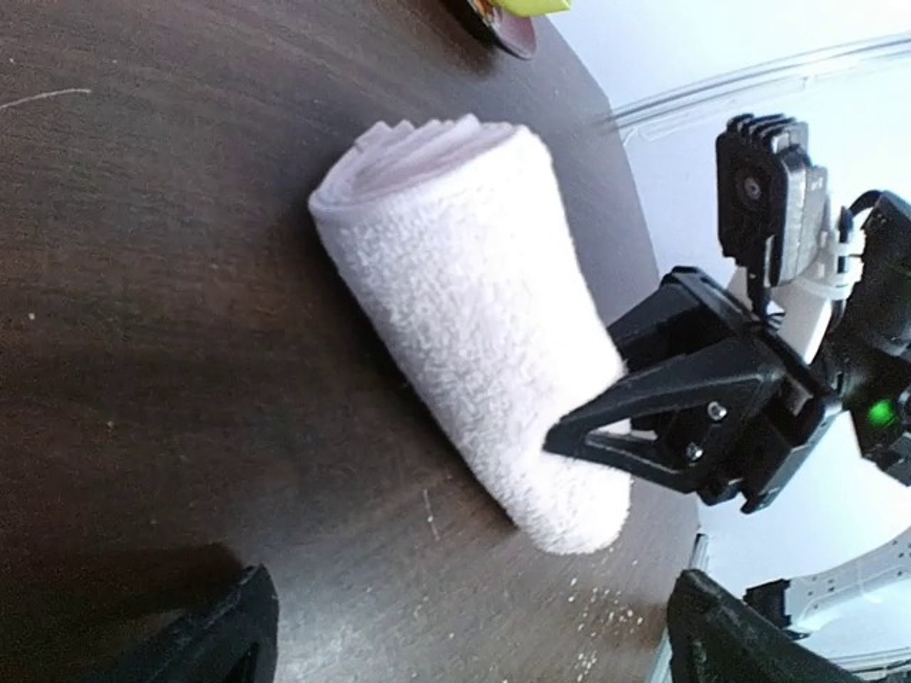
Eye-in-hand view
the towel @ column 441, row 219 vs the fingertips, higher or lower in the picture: Higher.
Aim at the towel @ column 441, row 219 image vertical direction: Up.
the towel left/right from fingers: 0.008 meters left.
